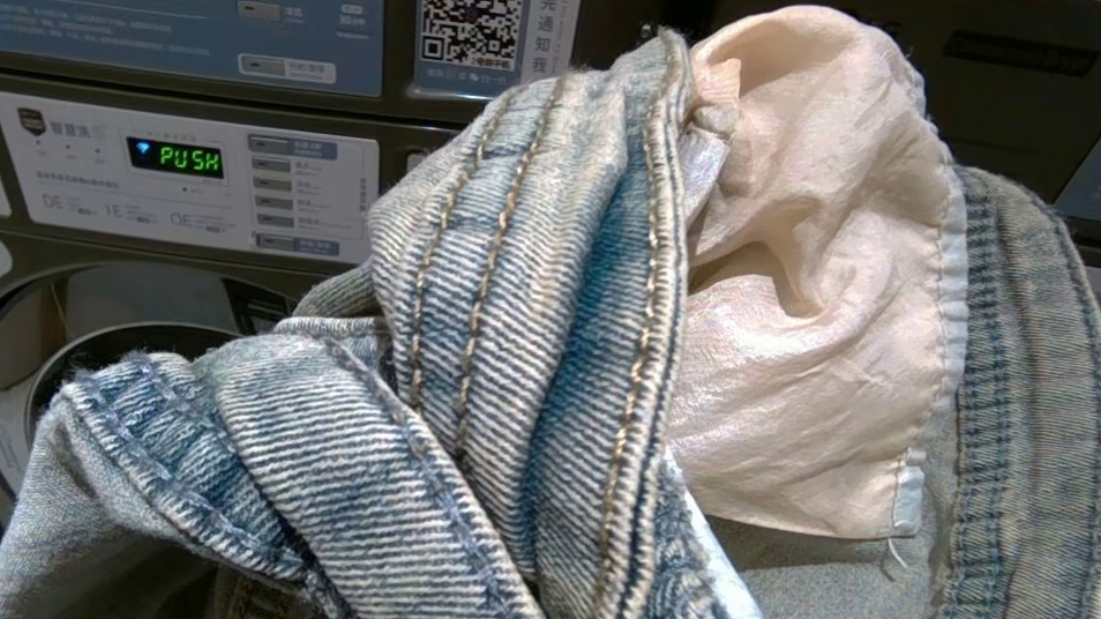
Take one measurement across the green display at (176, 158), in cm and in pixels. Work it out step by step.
Physical size ≈ 6.8 cm
Edges: (130, 152), (221, 164)
Size in the image = sqrt((221 - 130)^2 + (164 - 152)^2) = 92 px
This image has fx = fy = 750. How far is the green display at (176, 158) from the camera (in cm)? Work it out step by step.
Depth = focal length * physical size / size in the image = 750 * 6.8 / 92 = 55.4 cm
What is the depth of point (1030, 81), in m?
0.423
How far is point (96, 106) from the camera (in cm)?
52.0
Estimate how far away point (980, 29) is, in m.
0.410
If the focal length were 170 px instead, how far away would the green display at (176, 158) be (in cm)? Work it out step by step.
Depth = focal length * physical size / size in the image = 170 * 6.8 / 92 = 12.6 cm
